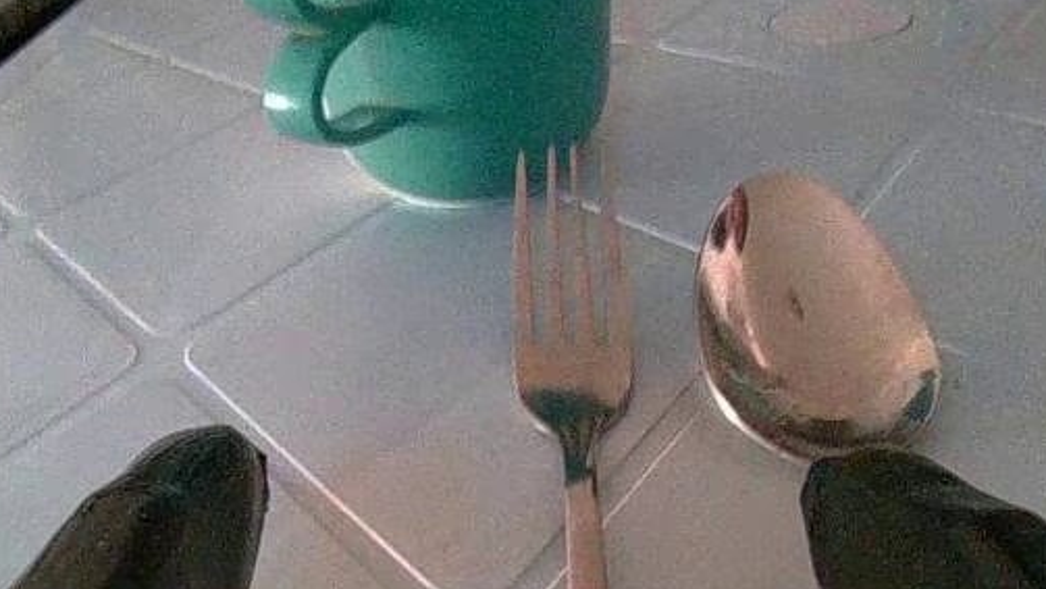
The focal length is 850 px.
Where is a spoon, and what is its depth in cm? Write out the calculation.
Pixel: (812, 311)
Edge pixels: (699, 333), (912, 295)
Apparent size = √((912 − 699)² + (333 − 295)²) = 216 px
Actual size ≈ 3.7 cm
Depth = focal length × actual size / apparent size = 850 × 3.7 / 216 = 14.6 cm
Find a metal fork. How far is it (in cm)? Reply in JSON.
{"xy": [579, 473], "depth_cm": 14.5}
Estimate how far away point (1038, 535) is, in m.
0.076
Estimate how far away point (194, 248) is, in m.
0.227
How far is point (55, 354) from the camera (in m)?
0.197
